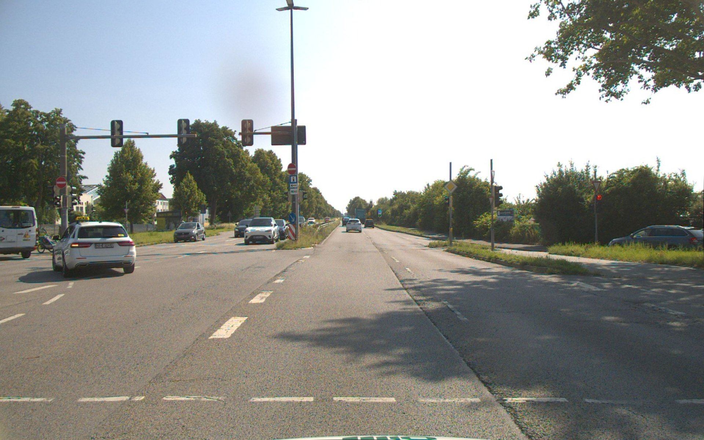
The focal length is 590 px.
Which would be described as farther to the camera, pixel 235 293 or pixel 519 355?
pixel 235 293

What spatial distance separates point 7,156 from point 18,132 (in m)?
2.57

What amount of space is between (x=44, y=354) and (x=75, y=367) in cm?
86

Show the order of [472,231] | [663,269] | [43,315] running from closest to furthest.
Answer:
[43,315] < [663,269] < [472,231]

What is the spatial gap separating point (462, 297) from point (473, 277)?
11.9 feet

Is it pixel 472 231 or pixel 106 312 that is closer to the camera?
pixel 106 312

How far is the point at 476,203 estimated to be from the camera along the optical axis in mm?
57676

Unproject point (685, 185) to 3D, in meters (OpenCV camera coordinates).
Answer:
(19.48, -1.75, 35.23)

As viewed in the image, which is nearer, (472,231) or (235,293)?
(235,293)

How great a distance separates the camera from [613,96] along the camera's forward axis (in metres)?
24.1

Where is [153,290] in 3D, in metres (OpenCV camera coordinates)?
(-4.37, 1.50, 12.63)

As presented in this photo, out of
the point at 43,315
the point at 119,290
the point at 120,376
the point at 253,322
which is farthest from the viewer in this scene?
the point at 119,290

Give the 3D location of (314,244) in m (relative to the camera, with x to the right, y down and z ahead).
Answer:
(-2.34, 1.42, 31.94)

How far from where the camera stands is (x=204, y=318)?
8.93 m

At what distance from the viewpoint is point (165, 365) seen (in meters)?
6.11

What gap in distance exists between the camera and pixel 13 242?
2603 centimetres

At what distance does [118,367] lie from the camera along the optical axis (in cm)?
607

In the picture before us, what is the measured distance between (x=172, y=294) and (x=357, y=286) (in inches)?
150

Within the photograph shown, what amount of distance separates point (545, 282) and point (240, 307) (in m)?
7.36

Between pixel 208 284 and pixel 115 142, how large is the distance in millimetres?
21103

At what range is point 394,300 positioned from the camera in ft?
35.3

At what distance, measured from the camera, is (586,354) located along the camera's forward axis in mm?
6577

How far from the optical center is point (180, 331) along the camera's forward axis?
801 centimetres
